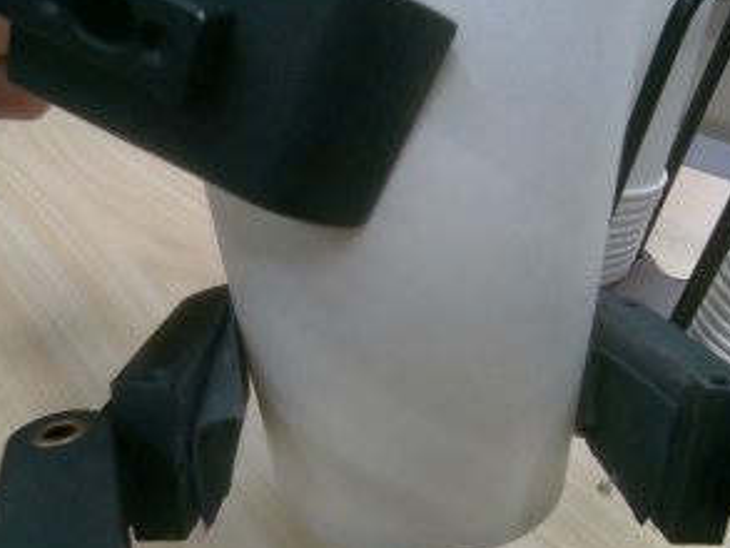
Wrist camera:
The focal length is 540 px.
Prompt: Using depth, how far is pixel (123, 227) from pixel (175, 387)?
[A] 9.1 in
[B] 5.3 in
Response: [A]

Prompt: Work out how far pixel (123, 227) is from the camera's viewpoint.
[A] 4.8 in
[B] 2.2 in
[C] 10.4 in
[D] 1.0 in
Response: [C]

Prompt: Can you tell how far pixel (210, 419) is from the camera?
[A] 2.5 in
[B] 1.2 in
Response: [A]

Prompt: Depth estimate for pixel (175, 387), please.
[A] 3.8 in
[B] 2.3 in
Response: [B]

Prompt: how far is it pixel (210, 419) to pixel (215, 524)
[A] 3.8 in
[B] 6.3 in
[C] 17.1 in
[D] 10.4 in
Response: [A]

Prompt: Depth-wise, how much farther is pixel (110, 140) than pixel (73, 203)?
[A] 2.8 in
[B] 1.3 in
Response: [A]

Prompt: If I'm looking through this camera, how far away is pixel (75, 352)?
[A] 7.5 in
[B] 15.2 in
Response: [A]

